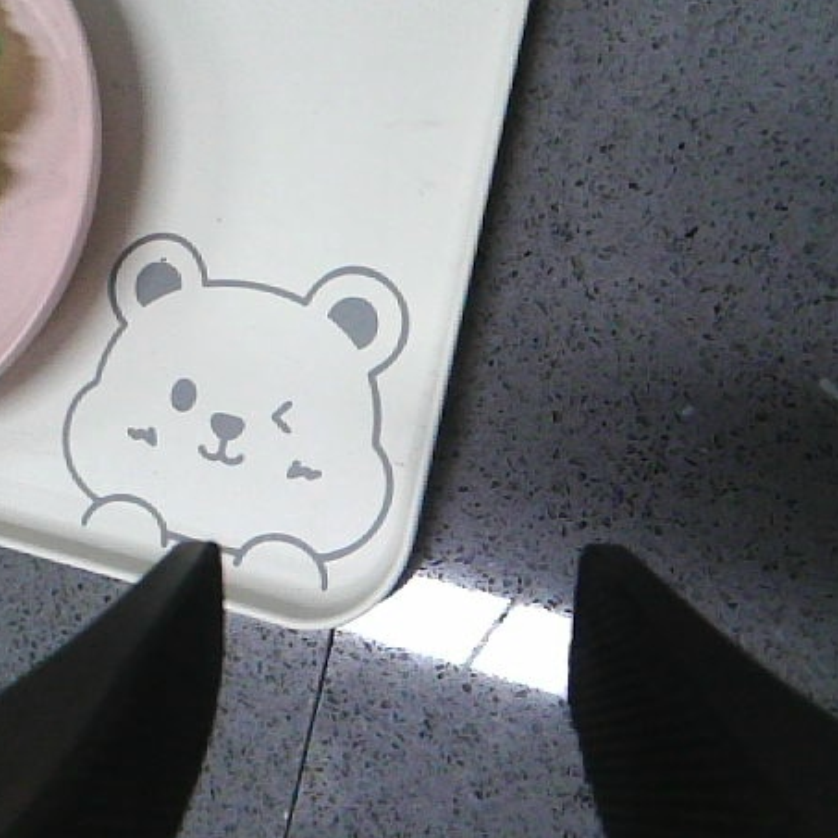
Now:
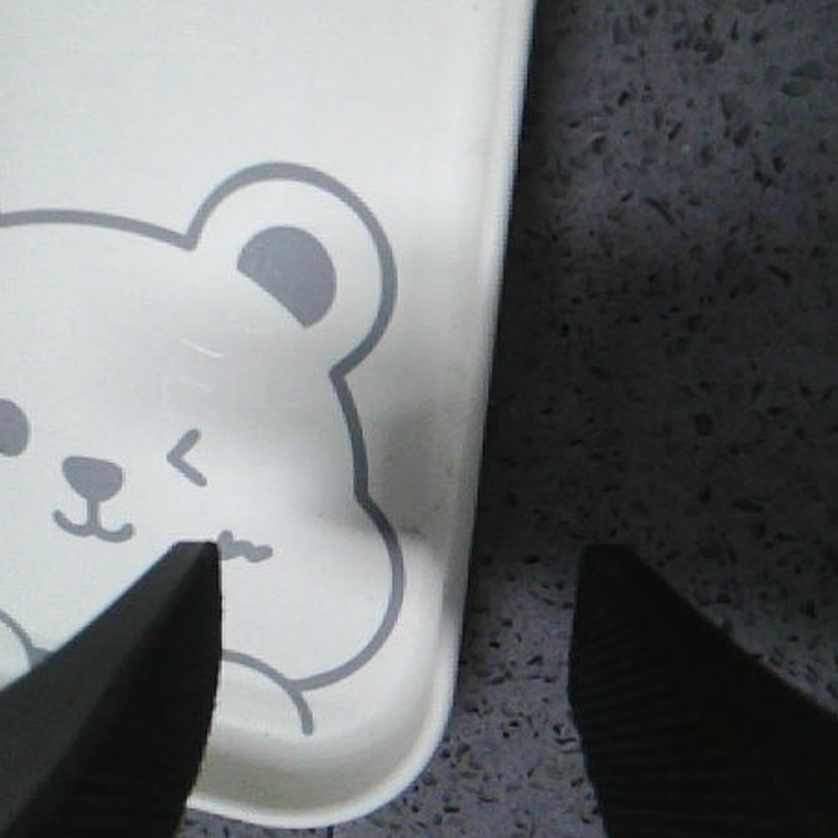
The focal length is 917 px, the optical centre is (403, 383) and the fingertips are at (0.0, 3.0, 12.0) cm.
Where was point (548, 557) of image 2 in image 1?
[472, 488]
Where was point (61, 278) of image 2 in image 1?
[233, 315]
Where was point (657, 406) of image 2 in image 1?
[534, 405]
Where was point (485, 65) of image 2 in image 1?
[461, 230]
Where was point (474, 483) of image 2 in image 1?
[435, 441]
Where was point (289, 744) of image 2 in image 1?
[311, 595]
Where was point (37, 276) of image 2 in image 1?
[220, 313]
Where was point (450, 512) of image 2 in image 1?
[421, 455]
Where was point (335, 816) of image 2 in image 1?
[334, 622]
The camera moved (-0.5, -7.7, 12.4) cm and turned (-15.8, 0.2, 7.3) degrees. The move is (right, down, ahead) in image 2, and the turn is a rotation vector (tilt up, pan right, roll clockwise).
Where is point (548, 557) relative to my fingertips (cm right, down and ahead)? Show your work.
Same point in image 1: (472, 488)
Lens distortion: small
Corrected for the turn = (472, 488) rotated by (15.8, -0.2, -7.3) degrees = (466, 224)
Shift in y = 224 - 557 = -333 px
Pixels from centre = 224 - 383 = -159 px
Depth = (focal length * move down - pixels from centre * move ahead) / shift = (917 * (-7.7) - (-159) * 12.4) / (-333) = (-7060.9 - (-1971.6)) / (-333) = -5089.3 / (-333) = 15.3 cm
Right of the camera = (x - centre x) * depth / focal length = (548 - 403) * 15.3 / 917 = 2.4 cm
Down from the camera = (y - centre y) * depth / focal length = (557 - 383) * 15.3 / 917 = 2.9 cm
From the fingertips = (right, down, depth) - fingertips = (2.4, 2.9, 15.3) - (0.0, 3.0, 12.0) = (2.4, -0.1, 3.3) cm
If I closed now, would that point be between the fingertips? no
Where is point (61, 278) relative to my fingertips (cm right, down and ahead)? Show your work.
Same point in image 1: (233, 315)
Lens distortion: small
Corrected for the turn = (233, 315) rotated by (15.8, -0.2, -7.3) degrees = (195, 74)
Shift in y = 74 - 278 = -204 px
Pixels from centre = 74 - 383 = -309 px
Depth = (focal length * move down - pixels from centre * move ahead) / shift = (917 * (-7.7) - (-309) * 12.4) / (-204) = (-7060.9 - (-3831.6)) / (-204) = -3229.3 / (-204) = 15.8 cm
Right of the camera = (x - centre x) * depth / focal length = (61 - 403) * 15.8 / 917 = -5.9 cm
Down from the camera = (y - centre y) * depth / focal length = (278 - 383) * 15.8 / 917 = -1.8 cm
From the fingertips = (right, down, depth) - fingertips = (-5.9, -1.8, 15.8) - (0.0, 3.0, 12.0) = (-5.9, -4.8, 3.8) cm
If I closed now, would that point be between the fingertips? no
